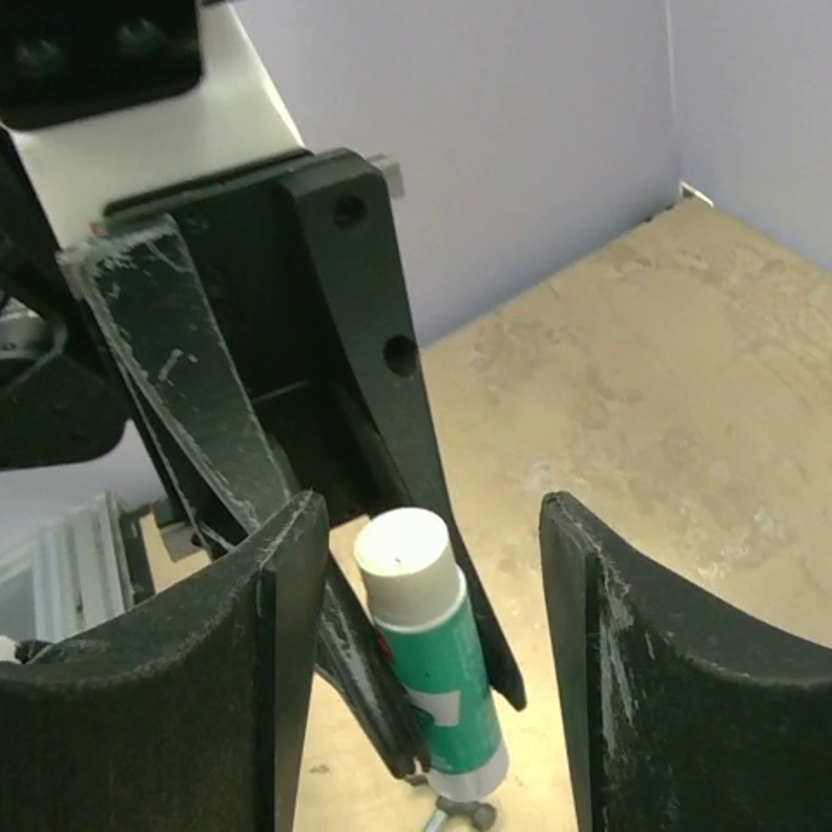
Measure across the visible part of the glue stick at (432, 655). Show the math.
Real span ~ 1.8 cm
Edges: (392, 666), (479, 644)
Apparent span = sqrt((479 - 392)**2 + (666 - 644)**2) = 90 px
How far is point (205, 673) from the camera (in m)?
0.087
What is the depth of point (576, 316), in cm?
77.9
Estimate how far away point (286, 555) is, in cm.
12.7
